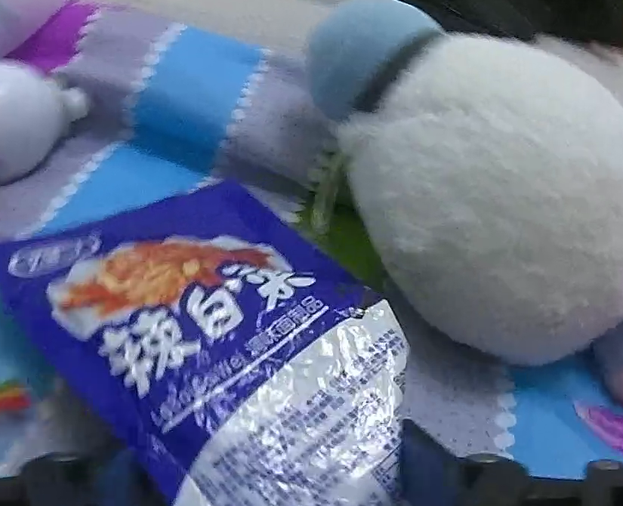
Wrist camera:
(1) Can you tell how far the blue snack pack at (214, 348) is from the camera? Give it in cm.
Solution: 13.2 centimeters
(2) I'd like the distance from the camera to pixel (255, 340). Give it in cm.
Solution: 13.5 centimeters
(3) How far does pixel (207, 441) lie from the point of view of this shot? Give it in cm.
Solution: 11.9 centimeters
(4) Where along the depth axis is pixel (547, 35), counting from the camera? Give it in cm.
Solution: 59.2 centimeters
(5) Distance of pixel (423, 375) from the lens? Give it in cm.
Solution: 20.8 centimeters
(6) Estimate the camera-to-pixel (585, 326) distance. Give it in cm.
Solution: 20.6 centimeters
